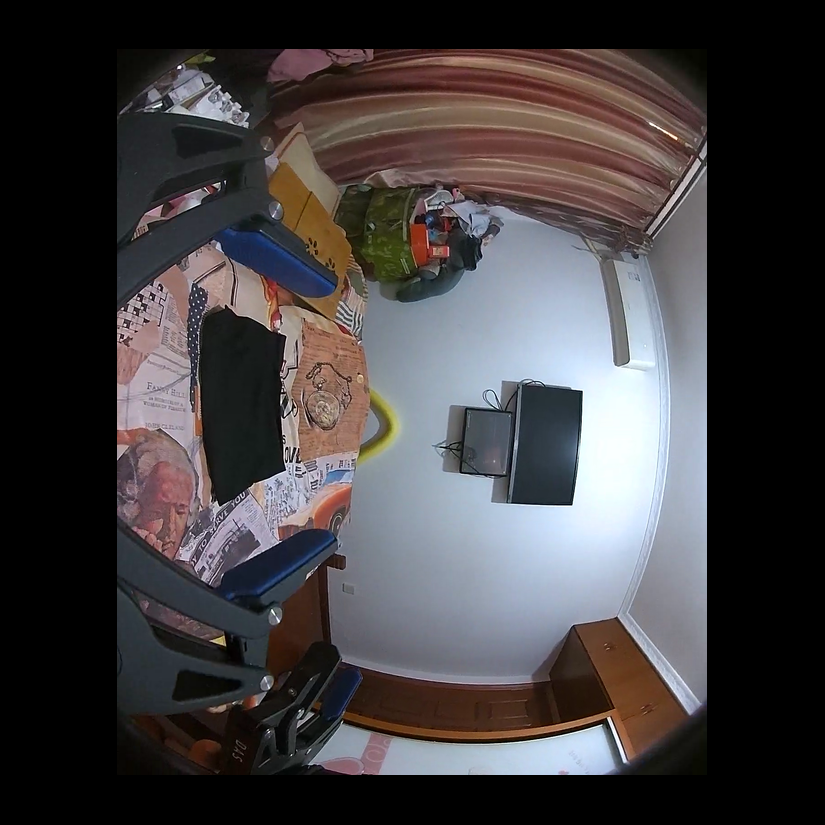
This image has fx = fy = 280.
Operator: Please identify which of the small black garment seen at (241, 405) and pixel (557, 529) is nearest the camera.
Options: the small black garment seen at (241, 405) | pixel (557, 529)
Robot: the small black garment seen at (241, 405)
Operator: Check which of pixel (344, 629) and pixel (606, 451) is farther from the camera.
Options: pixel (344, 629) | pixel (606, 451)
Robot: pixel (344, 629)
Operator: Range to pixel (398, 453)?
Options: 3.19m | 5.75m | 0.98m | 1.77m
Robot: 1.77m
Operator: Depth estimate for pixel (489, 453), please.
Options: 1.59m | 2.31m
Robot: 1.59m
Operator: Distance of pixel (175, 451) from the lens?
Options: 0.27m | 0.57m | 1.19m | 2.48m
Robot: 0.27m
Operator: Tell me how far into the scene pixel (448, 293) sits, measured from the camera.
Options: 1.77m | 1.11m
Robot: 1.77m
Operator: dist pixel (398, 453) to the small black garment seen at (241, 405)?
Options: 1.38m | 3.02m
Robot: 1.38m
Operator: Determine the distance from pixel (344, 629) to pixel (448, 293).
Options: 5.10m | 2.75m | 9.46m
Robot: 2.75m
